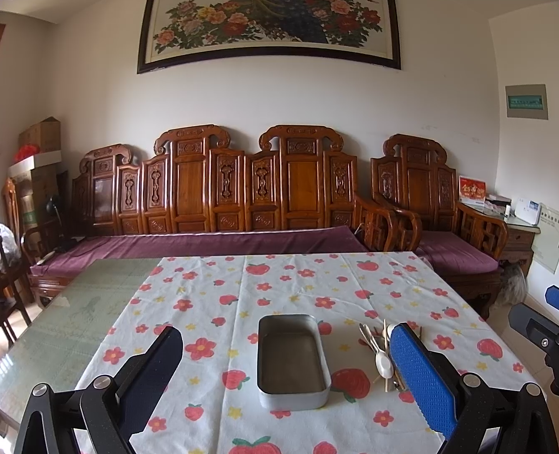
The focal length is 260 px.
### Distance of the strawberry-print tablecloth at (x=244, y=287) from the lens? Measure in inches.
Somewhere near 28.9 inches.

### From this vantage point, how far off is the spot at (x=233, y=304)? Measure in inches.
It's 25.8 inches away.

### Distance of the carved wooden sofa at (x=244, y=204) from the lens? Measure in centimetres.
It's 156.2 centimetres away.

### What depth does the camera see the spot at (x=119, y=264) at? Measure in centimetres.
It's roughly 88.7 centimetres from the lens.

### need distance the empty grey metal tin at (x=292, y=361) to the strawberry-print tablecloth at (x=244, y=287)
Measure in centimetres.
Roughly 31.5 centimetres.

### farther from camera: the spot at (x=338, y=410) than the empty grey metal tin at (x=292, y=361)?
Nope

